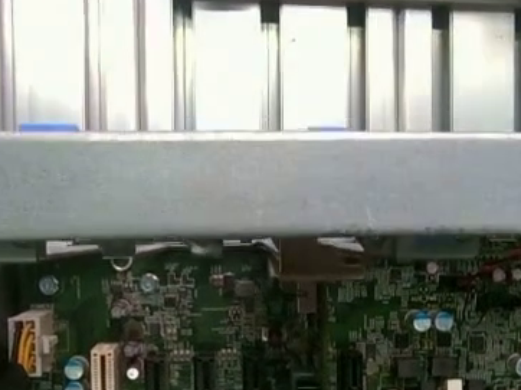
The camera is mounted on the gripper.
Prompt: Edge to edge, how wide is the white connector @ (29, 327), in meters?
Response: 0.02 meters

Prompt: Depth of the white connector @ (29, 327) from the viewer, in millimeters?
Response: 213 millimeters

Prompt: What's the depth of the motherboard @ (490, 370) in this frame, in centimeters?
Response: 25 centimeters

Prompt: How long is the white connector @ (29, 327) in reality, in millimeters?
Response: 25 millimeters

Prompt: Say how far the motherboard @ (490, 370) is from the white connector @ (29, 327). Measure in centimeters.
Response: 19 centimeters

